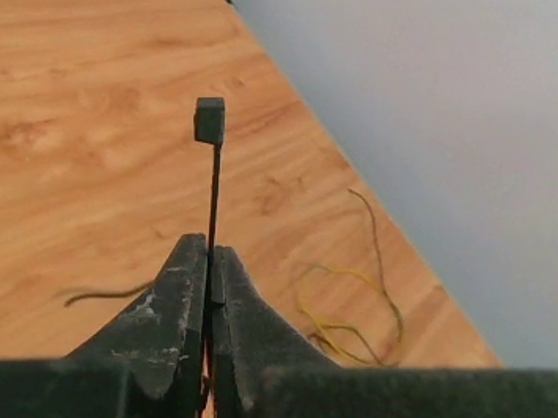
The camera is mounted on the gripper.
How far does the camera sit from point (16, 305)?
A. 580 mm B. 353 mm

B

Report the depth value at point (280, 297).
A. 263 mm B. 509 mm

B

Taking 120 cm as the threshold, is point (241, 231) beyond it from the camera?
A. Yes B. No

B

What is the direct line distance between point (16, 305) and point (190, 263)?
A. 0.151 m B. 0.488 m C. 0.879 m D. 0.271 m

D

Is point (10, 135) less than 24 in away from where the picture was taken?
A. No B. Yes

B

